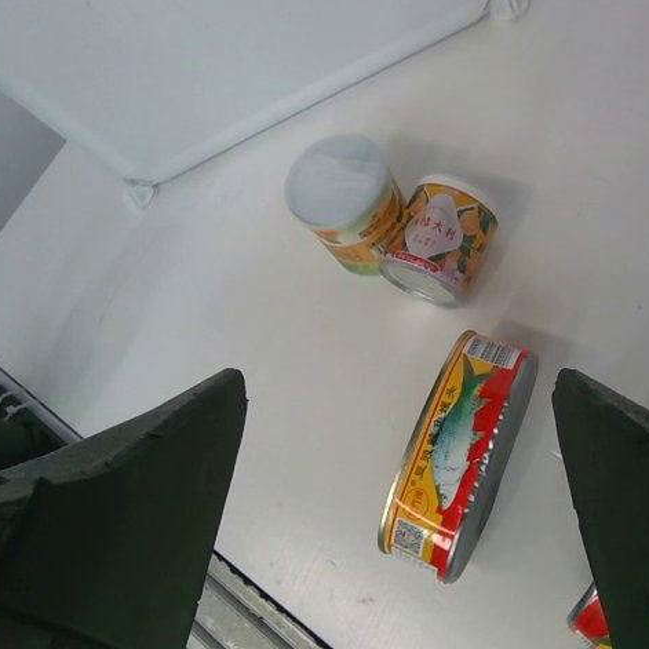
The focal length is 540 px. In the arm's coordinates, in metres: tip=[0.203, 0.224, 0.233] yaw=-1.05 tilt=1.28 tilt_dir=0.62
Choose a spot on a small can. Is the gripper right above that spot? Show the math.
Small can: at (341, 188)
Going straight down, the gripper lands at: (497, 452)
Gap right in the image ≈ -0.090 m
Gap up in the image ≈ 0.177 m
Image right, in the arm's axes = (cos(yaw), sin(yaw)) = (cos(-1.05), sin(-1.05)) = (0.498, -0.867)
Image up, in the arm's axes = (-sin(yaw), cos(yaw)) = (0.867, 0.498)
Move = gap right × image right + gap up × image up = -0.090 × (0.498, -0.867) + 0.177 × (0.867, 0.498) = (0.109, 0.166) m
Target = tip + move = (0.203, 0.224) + (0.109, 0.166) = (0.312, 0.390) m
Distance to move = √(0.109² + 0.166²) = 0.199 m
Lined up (within 0.02 m)? 0.199 ≥ 0.02, so no
